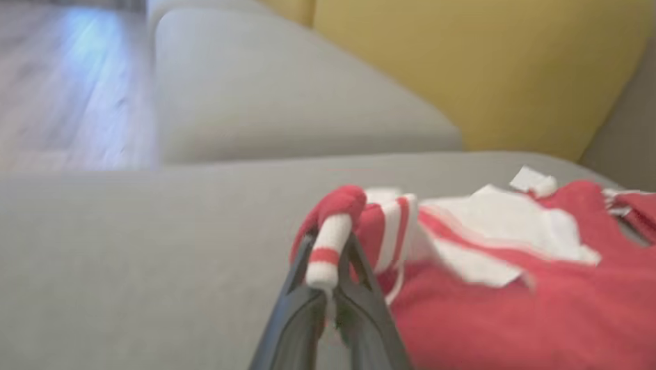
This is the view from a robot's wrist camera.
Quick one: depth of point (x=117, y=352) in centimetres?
around 15.1 cm
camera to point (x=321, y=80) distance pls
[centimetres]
around 69.4 cm
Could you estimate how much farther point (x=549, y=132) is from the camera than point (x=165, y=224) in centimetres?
around 46.0 cm
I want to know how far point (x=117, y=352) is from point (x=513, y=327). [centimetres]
around 18.7 cm
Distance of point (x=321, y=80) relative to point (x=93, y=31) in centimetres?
around 221.7 cm
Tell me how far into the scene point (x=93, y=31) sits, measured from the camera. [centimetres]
around 217.1 cm
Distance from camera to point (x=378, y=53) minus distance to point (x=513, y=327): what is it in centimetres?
around 88.8 cm
